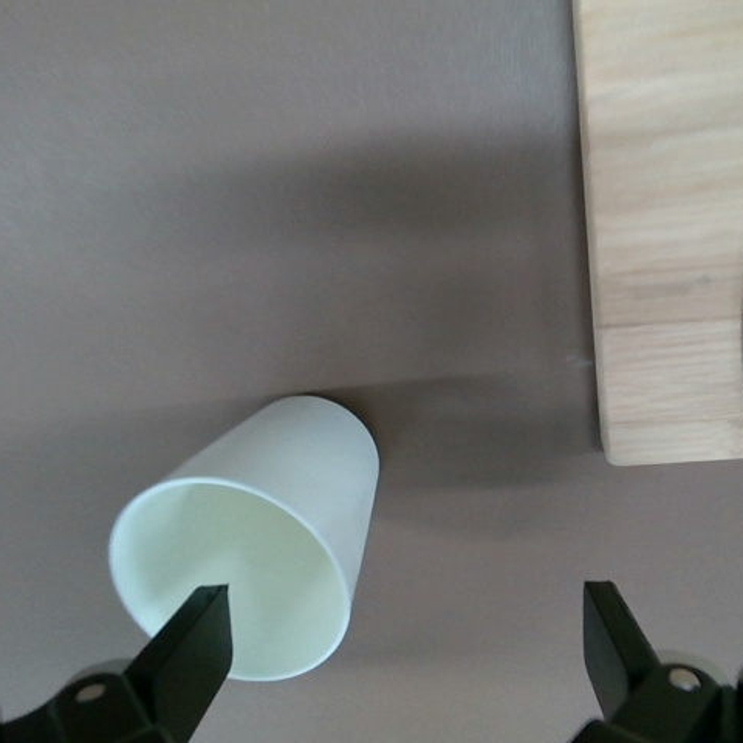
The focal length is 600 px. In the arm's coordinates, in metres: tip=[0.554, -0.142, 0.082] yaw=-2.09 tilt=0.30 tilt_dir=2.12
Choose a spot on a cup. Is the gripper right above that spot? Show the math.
Cup: pixel (262, 514)
Where the gripper would land: (447, 443)
Gap right in the picture: about -0.067 m
Gap up in the picture: about -0.018 m
Picture right, in the arm's axes = (cos(yaw), sin(yaw)) = (cos(-2.09), sin(-2.09)) = (-0.496, -0.868)
Picture up, in the arm's axes = (-sin(yaw), cos(yaw)) = (0.868, -0.496)
Move = gap right * picture right + gap up * picture up = -0.067 * (-0.496, -0.868) + (-0.018) * (0.868, -0.496) = (0.018, 0.067) m
New position = tip + move = (0.554, -0.142) + (0.018, 0.067) = (0.572, -0.075) m
Distance to move = sqrt(0.018^2 + 0.067^2) = 0.069 m
Lined up (within 0.02 m)? 0.069 >= 0.02, so no
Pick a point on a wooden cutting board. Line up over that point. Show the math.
Wooden cutting board: pixel (701, 92)
Where the gripper would land: (447, 443)
Gap right in the picture: about 0.078 m
Gap up in the picture: about 0.128 m
Picture right, in the arm's axes = (cos(yaw), sin(yaw)) = (cos(-2.09), sin(-2.09)) = (-0.496, -0.868)
Picture up, in the arm's axes = (-sin(yaw), cos(yaw)) = (0.868, -0.496)
Move = gap right * picture right + gap up * picture up = 0.078 * (-0.496, -0.868) + 0.128 * (0.868, -0.496) = (0.072, -0.131) m
New position = tip + move = (0.554, -0.142) + (0.072, -0.131) = (0.626, -0.273) m
Distance to move = sqrt(0.072^2 + (-0.131)^2) = 0.149 m
Lined up to begin with (within 0.02 m)? 0.149 >= 0.02, so no
